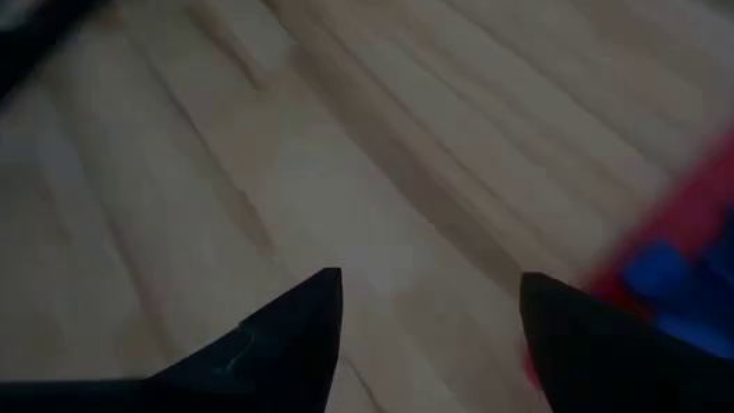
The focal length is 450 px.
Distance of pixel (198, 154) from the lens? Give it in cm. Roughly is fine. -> 46 centimeters
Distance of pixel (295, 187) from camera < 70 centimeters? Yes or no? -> Yes
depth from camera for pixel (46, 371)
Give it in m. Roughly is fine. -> 0.46 meters
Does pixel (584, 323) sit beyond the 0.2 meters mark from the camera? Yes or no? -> No
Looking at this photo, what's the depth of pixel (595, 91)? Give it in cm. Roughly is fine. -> 33 centimeters
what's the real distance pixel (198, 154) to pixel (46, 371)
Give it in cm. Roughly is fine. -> 26 centimeters
